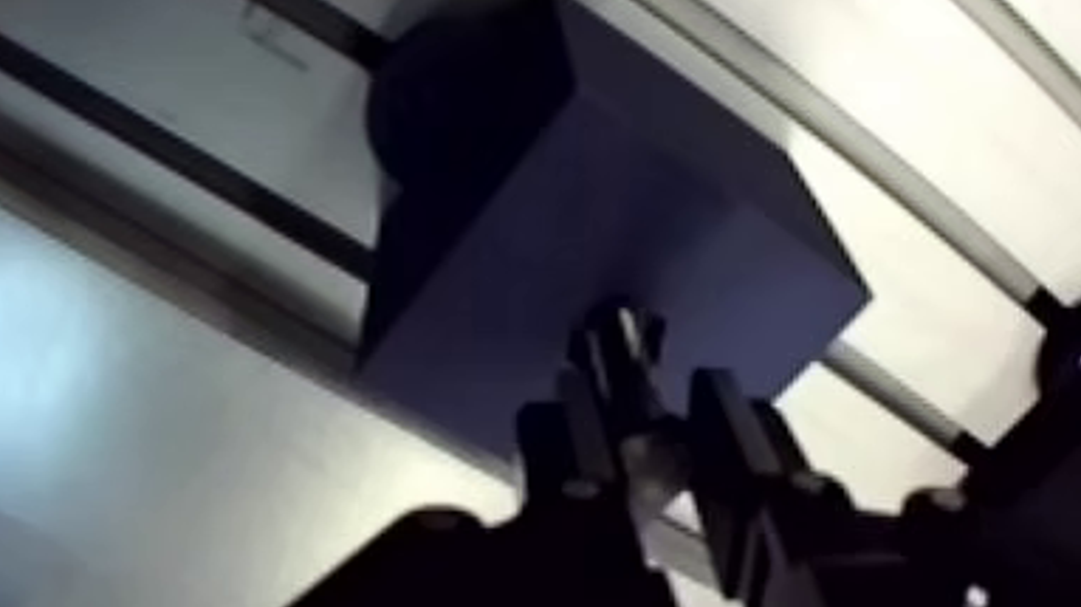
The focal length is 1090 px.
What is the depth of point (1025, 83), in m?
0.249
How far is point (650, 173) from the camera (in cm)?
19.0
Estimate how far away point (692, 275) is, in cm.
20.1
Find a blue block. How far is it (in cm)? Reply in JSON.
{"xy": [596, 190], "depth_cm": 19.2}
